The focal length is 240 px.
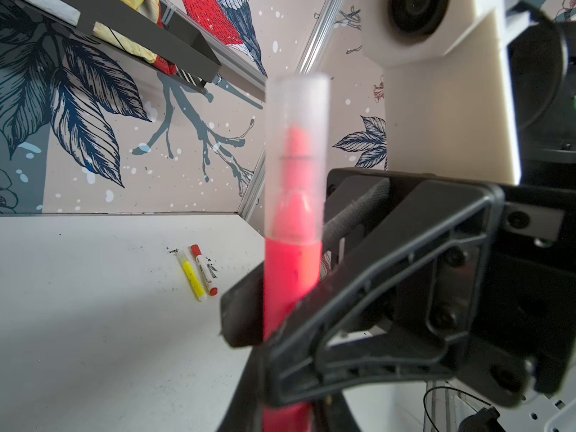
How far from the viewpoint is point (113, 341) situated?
1.075 ft

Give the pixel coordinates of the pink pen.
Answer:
(291, 276)

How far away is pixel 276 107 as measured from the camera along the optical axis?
0.211 ft

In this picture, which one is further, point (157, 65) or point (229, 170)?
point (229, 170)

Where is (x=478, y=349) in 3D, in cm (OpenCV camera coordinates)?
(6.4, 4.2, 8.3)

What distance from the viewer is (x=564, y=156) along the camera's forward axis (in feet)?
0.395

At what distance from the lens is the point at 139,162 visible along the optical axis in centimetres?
58.4

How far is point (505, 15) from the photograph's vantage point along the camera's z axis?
7.8cm

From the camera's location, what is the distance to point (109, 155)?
52.9 centimetres

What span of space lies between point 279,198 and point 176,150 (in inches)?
26.24

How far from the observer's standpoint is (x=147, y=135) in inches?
22.37

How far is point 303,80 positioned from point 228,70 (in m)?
0.662

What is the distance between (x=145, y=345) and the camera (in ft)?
1.125

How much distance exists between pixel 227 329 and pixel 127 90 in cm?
59.8

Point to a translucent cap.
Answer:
[297,123]

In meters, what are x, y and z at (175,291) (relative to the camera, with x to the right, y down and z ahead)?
(-0.208, 0.130, 0.449)

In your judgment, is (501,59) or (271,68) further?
(271,68)

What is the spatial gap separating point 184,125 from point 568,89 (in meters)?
0.671

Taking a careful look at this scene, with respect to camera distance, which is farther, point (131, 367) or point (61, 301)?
point (61, 301)
